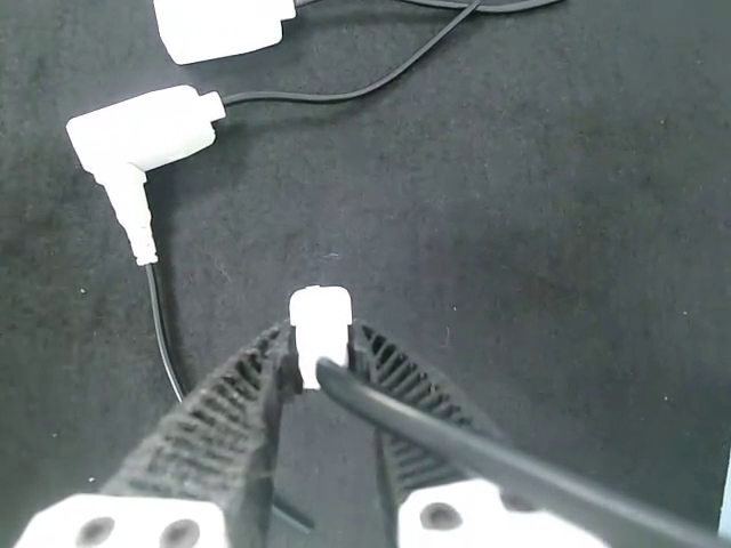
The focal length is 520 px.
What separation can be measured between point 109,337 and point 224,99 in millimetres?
108

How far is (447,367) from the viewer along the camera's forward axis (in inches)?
8.53

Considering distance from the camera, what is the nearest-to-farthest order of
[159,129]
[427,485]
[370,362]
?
[427,485], [370,362], [159,129]

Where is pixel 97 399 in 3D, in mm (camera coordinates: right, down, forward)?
(-102, 51, 203)

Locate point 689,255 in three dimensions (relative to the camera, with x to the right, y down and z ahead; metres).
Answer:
(0.147, -0.005, 0.233)

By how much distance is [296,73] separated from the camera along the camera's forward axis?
227 millimetres

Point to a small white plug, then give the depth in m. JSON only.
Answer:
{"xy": [321, 312], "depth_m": 0.126}

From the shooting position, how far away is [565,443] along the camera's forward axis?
21.7 cm

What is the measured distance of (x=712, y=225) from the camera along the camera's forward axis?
9.26 inches

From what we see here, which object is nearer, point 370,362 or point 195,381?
point 370,362

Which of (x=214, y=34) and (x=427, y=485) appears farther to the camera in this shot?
(x=214, y=34)

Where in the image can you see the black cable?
[457,438]

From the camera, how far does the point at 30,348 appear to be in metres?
0.203

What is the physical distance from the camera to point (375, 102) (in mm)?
229

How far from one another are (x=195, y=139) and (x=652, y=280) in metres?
0.202

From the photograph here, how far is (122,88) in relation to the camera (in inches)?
8.63

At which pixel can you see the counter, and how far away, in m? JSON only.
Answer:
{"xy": [514, 228], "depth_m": 0.227}

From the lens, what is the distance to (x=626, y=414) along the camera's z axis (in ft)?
0.725

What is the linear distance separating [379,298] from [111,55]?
0.503ft
